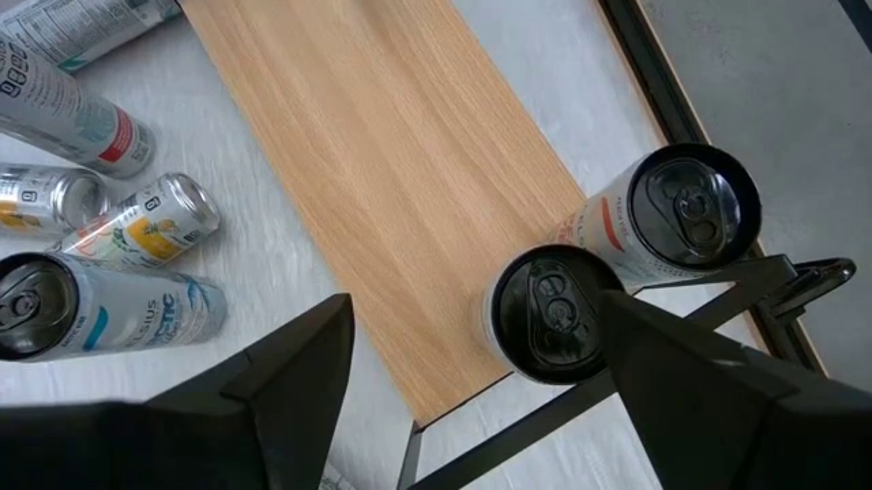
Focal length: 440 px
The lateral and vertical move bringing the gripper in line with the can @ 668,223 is 85 millimetres right and 1 millimetre up.
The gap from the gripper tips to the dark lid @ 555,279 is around 75 millimetres.
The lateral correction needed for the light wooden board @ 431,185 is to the left.
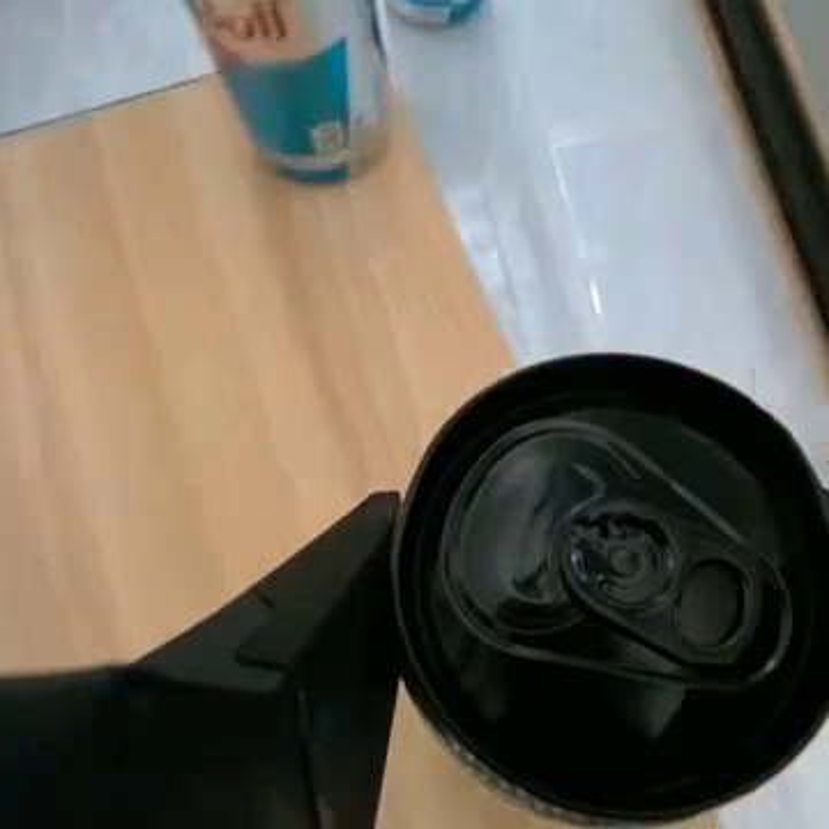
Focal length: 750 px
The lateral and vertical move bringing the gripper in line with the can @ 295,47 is 77 millimetres left and 79 millimetres up.
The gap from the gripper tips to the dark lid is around 22 millimetres.
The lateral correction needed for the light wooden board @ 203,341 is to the left.
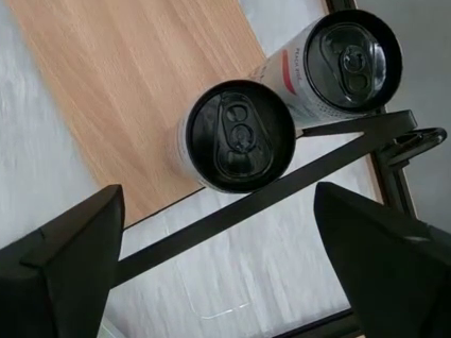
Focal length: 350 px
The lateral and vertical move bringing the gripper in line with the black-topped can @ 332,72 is 64 millimetres right and 30 millimetres up.
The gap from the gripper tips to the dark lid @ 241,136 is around 63 millimetres.
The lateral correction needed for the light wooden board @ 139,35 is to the left.
